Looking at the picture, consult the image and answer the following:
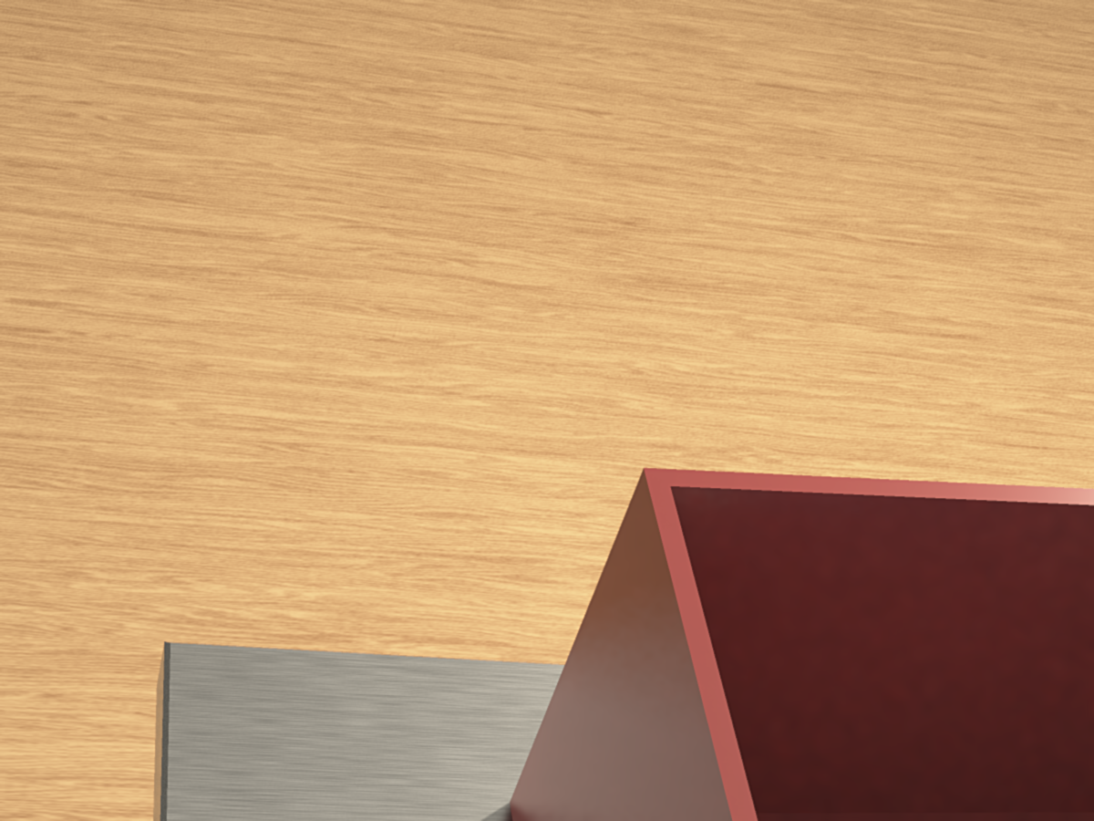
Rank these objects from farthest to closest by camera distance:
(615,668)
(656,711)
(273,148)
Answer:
(273,148) > (615,668) > (656,711)

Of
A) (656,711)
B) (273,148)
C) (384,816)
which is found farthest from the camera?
(273,148)

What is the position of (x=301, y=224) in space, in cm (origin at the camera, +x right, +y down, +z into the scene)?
(-27.8, -21.0, 229.4)

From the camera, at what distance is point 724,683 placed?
64.5 centimetres

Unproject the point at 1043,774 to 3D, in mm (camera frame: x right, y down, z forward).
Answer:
(176, 129, 717)

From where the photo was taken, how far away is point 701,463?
2.178m

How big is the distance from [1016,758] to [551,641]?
1.263m

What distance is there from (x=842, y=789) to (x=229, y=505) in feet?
4.398

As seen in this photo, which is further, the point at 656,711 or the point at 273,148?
the point at 273,148

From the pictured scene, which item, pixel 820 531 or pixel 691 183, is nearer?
pixel 820 531

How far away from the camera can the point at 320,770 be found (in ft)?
2.228

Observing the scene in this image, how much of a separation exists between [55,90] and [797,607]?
1901 millimetres

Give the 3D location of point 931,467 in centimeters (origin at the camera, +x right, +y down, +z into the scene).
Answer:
(42.9, 6.4, 226.2)

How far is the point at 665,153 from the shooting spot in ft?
8.381

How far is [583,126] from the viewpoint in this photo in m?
2.553

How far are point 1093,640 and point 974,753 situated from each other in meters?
0.067

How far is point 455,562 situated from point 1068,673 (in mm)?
1352

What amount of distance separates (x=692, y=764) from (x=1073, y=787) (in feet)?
0.850

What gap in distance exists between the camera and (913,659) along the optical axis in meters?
0.652

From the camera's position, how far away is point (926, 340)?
2.417 m

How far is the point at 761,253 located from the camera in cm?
245.9

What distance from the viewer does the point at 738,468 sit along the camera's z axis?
218.7 centimetres
